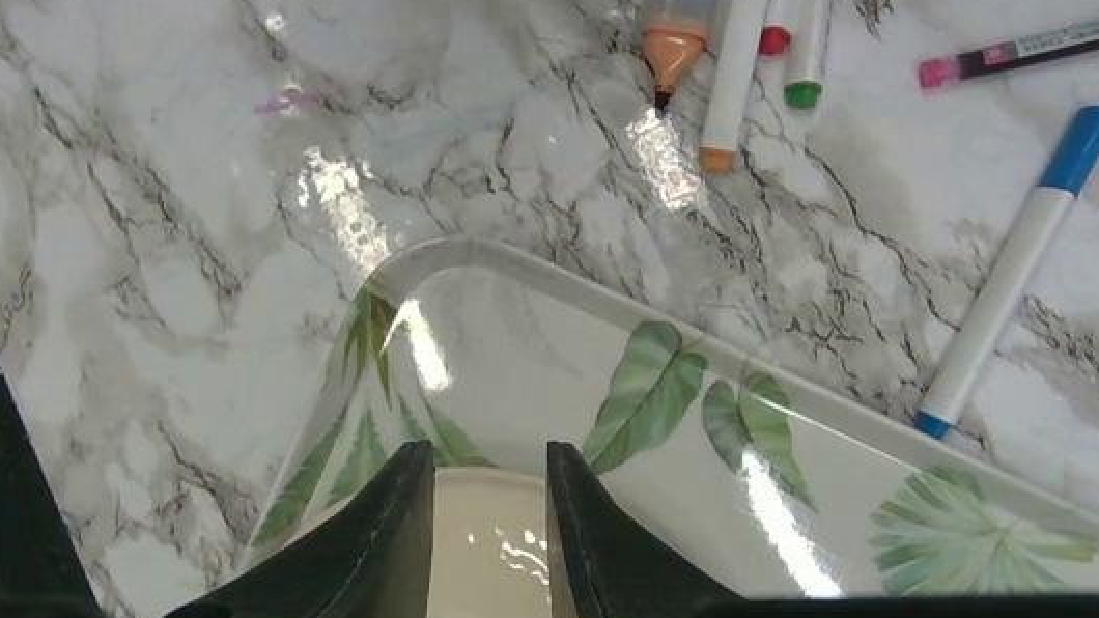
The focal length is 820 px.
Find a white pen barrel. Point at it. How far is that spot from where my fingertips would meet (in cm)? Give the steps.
Where the fingertips would meet: pixel (488, 462), depth ~ 14.9 cm
White pen barrel: pixel (1039, 220), depth ~ 27.3 cm
Forward = object depth - fingertip depth = 27.3 - 14.9 = 12.4 cm
Right of the fingertips ~ 18.1 cm
Down from the fingertips ~ -6.5 cm
Total distance = sqrt(forward**2 + right**2 + down**2) = sqrt(12.4**2 + 18.1**2 + (-6.5)**2) = 22.9 cm
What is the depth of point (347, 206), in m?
0.320
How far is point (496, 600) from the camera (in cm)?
30.3
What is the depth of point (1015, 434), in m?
0.285
